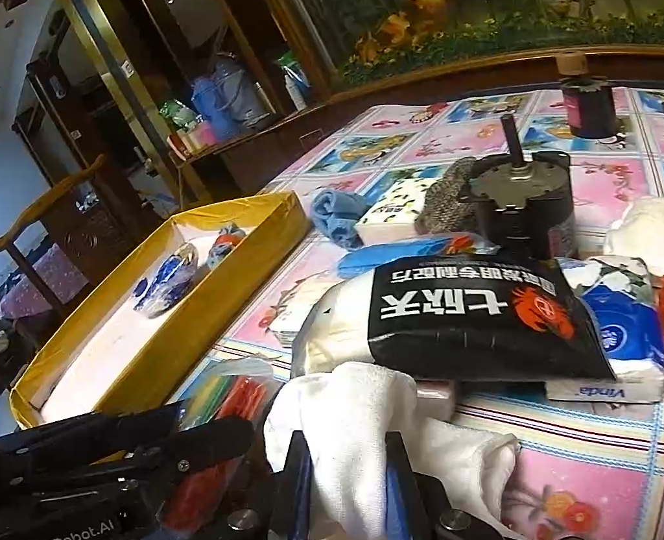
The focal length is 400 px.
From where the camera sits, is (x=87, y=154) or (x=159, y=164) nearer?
(x=159, y=164)

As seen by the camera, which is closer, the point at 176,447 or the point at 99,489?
the point at 99,489

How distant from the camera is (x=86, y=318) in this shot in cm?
41.5

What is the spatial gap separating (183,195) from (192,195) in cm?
6.2

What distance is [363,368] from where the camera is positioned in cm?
12.5

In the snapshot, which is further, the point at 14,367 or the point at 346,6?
the point at 14,367

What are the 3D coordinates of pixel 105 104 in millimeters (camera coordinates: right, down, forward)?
(-2395, -1888, 3533)

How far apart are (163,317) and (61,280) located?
3.634 meters

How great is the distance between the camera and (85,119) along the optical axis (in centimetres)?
312.8

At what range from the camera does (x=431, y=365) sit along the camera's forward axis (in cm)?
14.3

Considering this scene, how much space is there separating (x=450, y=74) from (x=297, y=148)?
72.8cm

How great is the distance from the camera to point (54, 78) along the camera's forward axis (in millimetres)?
2785

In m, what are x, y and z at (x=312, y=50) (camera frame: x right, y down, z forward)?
(-0.084, -0.919, 1.480)

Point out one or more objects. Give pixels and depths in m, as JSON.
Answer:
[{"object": "crumpled white cloth", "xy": [347, 410], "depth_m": 0.112}, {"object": "black-labelled bag", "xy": [476, 311], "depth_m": 0.139}, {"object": "dark jar", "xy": [590, 107], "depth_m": 0.320}, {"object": "metal motor", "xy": [522, 201], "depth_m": 0.181}, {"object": "zip bag", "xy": [237, 394], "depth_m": 0.173}]

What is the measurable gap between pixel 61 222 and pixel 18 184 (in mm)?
4012

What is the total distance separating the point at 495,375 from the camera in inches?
5.36

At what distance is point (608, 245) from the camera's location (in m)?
0.180

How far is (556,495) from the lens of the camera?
0.111 metres
